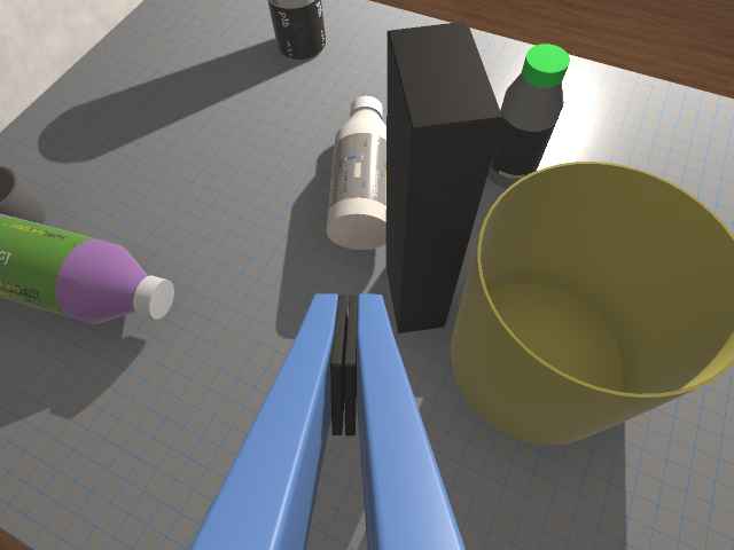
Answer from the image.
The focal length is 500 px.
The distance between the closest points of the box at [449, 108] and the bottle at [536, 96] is 10.1 cm.
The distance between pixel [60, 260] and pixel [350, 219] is 20.8 cm.
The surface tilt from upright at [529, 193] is 0 degrees.
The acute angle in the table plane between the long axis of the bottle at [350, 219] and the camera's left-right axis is 88 degrees.
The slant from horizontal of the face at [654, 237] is 89 degrees.
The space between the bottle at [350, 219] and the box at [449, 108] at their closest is 1.4 cm.
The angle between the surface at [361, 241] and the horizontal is 90 degrees.
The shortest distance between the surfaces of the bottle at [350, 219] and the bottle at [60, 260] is 12.3 cm.
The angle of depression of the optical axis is 62 degrees.
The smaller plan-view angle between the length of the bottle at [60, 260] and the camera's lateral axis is 17 degrees.
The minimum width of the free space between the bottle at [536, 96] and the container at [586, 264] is 9.1 cm.
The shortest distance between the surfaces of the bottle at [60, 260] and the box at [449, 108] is 16.4 cm.
